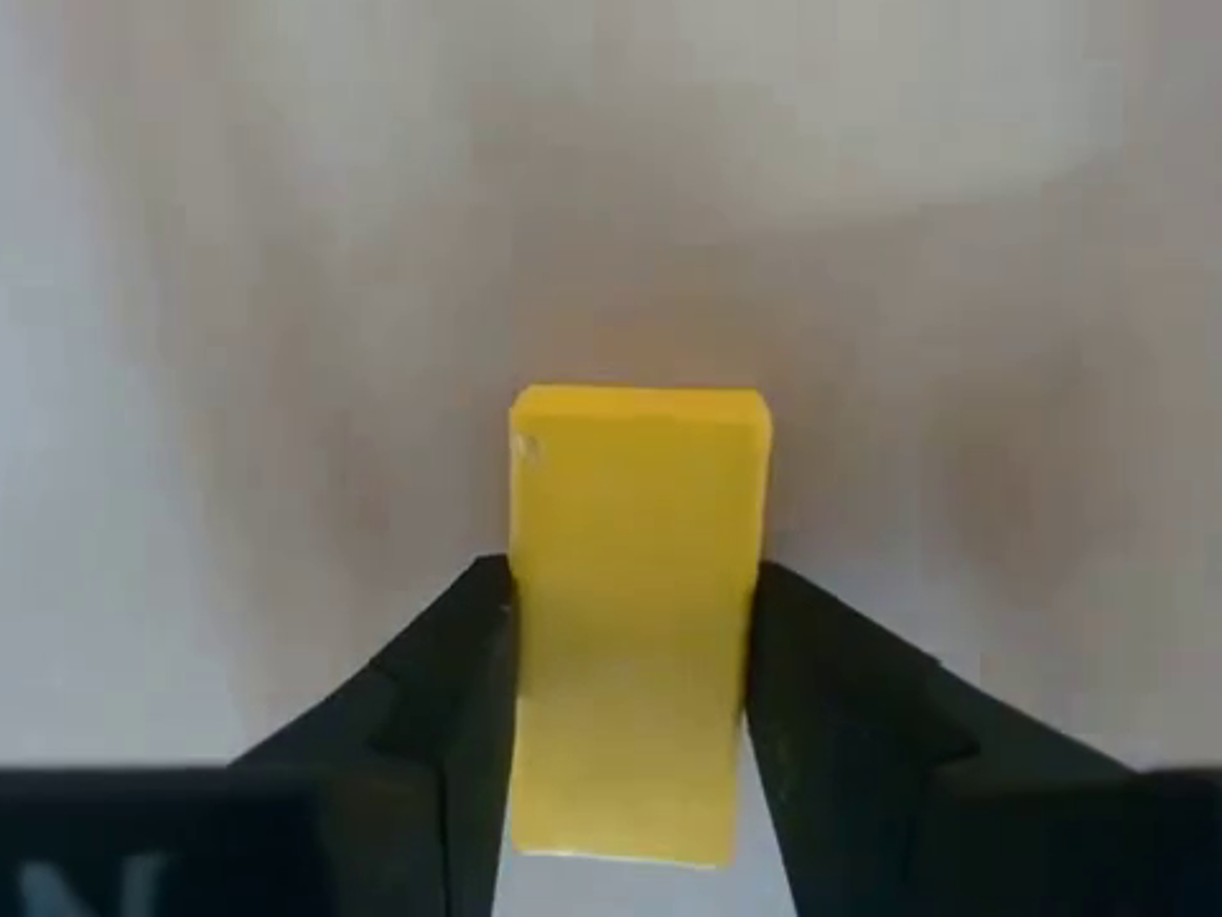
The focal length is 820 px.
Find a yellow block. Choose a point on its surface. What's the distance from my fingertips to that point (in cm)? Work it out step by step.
Where the fingertips would meet: at (634, 597), depth: about 10.9 cm
Yellow block: at (640, 459), depth: about 9.3 cm
Forward = object depth - fingertip depth = 9.3 - 10.9 = -1.6 cm
Right of the fingertips: about -0.1 cm
Down from the fingertips: about -1.8 cm
Straight-line distance = sqrt(forward^2 + right^2 + down^2) = sqrt((-1.6)^2 + (-0.1)^2 + (-1.8)^2) = 2.4 cm
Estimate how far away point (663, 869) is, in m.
0.129
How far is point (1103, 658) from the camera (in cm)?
11.2
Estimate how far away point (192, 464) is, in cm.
11.5
